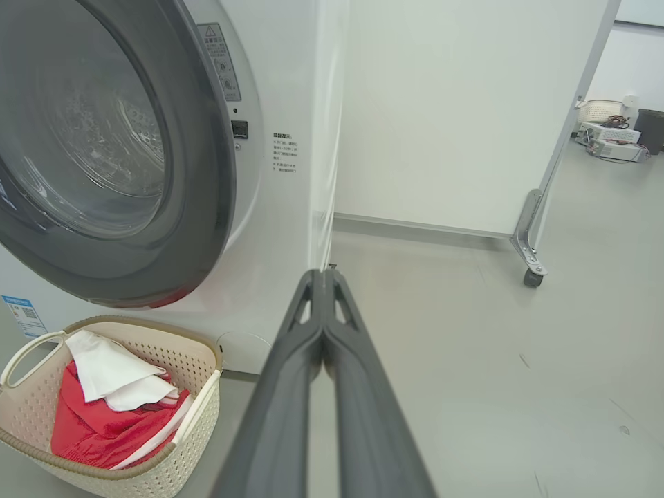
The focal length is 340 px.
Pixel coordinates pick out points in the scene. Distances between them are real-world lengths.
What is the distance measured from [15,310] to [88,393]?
0.26m

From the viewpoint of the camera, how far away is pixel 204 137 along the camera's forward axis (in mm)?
292

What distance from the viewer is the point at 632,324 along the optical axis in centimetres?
84.9

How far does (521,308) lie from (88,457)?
90.9 centimetres

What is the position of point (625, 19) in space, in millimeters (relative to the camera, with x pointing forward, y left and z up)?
(2360, -2032, 1587)

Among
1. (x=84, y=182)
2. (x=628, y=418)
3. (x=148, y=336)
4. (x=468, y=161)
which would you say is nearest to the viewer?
(x=84, y=182)

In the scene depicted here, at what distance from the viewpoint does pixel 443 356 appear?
2.335 ft

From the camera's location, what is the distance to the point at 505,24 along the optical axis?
0.76 metres

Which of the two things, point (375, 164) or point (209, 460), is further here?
point (375, 164)

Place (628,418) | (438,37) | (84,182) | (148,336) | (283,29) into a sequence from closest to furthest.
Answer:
(283,29)
(84,182)
(148,336)
(628,418)
(438,37)

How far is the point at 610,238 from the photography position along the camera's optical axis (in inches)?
49.35

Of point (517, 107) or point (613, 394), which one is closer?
point (613, 394)

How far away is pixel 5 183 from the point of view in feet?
1.36

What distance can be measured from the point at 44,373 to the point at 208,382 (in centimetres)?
26.5

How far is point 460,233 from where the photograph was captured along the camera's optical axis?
1078mm

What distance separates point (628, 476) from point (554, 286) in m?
0.52

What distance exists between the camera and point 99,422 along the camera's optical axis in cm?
43.1

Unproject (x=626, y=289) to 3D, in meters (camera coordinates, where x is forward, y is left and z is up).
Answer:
(0.976, -0.816, -0.112)

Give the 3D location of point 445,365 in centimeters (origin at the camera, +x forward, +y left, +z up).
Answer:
(69.3, -22.4, -23.1)

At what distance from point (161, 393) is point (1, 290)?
358 millimetres

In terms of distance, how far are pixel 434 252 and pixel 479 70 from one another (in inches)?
19.81

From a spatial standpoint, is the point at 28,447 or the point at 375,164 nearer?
the point at 28,447

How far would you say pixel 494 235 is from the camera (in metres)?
1.06
